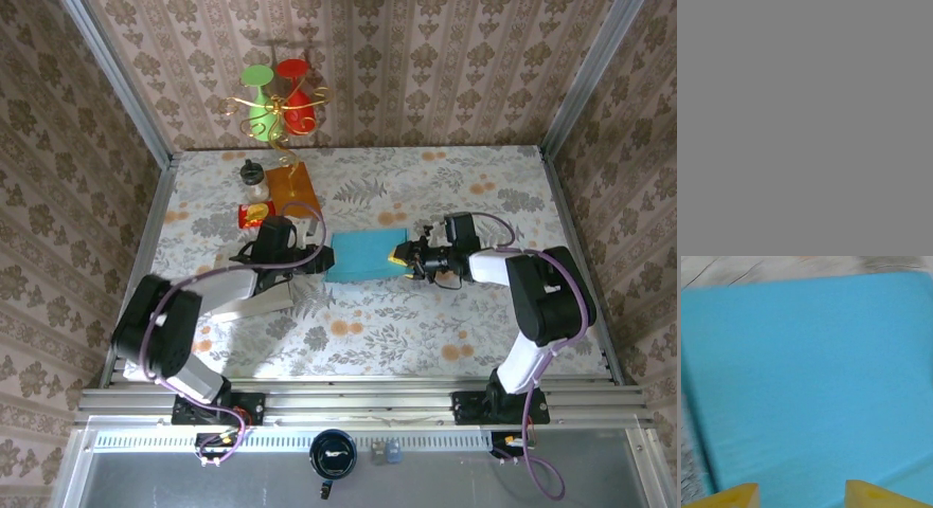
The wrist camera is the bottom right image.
Prompt: For a student exercise: find the displacement, in the gripper frame, from the fingertips to the paper box at [817, 377].
Response: Right by 0.009 metres, up by 0.006 metres and forward by 0.084 metres

